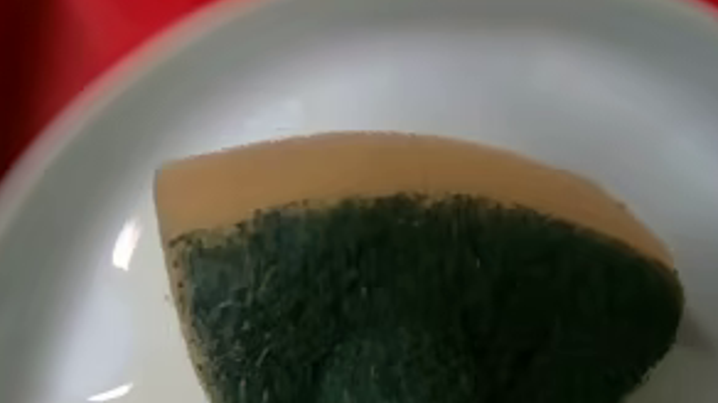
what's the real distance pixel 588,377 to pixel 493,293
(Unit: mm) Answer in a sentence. In the real scene, pixel 588,377 and pixel 493,293 are separated by 15 mm, point to point.
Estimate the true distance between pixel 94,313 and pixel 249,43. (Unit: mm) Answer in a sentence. The direct distance between pixel 94,313 and pixel 249,43 works out to 57 mm.
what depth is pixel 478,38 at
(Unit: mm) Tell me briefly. Along the camera's viewing axis, pixel 478,38 is 154 mm out.
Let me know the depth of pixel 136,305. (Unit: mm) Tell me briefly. The camera's distance to pixel 136,305 comes out to 148 mm.
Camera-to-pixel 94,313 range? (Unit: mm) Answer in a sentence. From where the picture was taken, pixel 94,313 is about 147 mm away.
